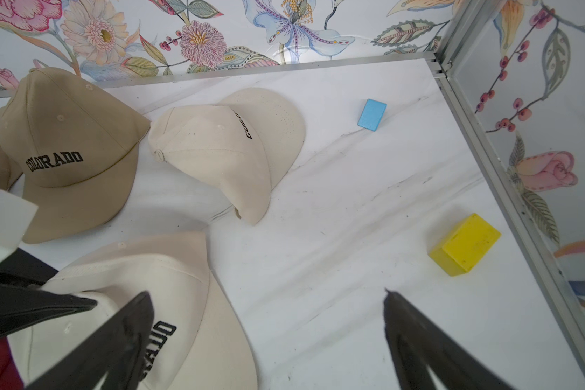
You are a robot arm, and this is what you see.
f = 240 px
> A sideways reach starts at the yellow block at x=465, y=244 and ends at the blue block at x=372, y=114. Which image direction is that, right or left?
left
> Putting the yellow block at x=465, y=244 into the spot the blue block at x=372, y=114 currently occupies means moving it which way in the image, left or right?
left
